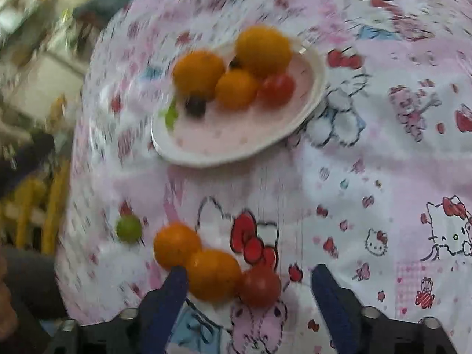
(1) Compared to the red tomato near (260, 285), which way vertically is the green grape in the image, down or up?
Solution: Up.
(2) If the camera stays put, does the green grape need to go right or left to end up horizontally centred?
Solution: Right.
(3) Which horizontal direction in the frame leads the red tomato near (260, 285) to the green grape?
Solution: Left.
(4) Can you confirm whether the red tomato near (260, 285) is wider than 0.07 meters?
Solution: Nope.
